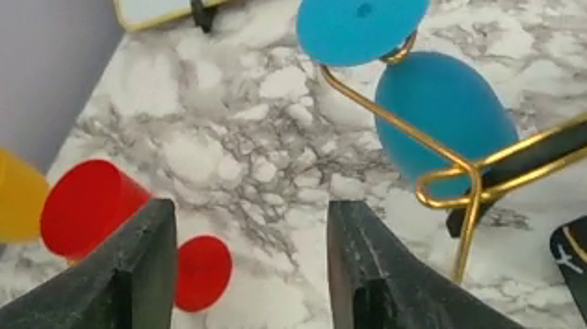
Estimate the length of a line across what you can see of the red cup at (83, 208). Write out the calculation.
True size ≈ 8.3 cm
Edges: (45, 243), (124, 172)
Apparent size = √((124 - 45)² + (243 - 172)²) = 106 px
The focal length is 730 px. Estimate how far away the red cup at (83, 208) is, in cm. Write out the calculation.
Depth = focal length · true size / apparent size = 730 · 8.3 / 106 = 57.2 cm
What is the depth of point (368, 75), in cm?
70.8
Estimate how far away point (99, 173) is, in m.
0.600
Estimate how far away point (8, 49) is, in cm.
83.7
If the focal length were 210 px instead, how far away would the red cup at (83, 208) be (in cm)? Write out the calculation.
Depth = focal length · true size / apparent size = 210 · 8.3 / 106 = 16.4 cm
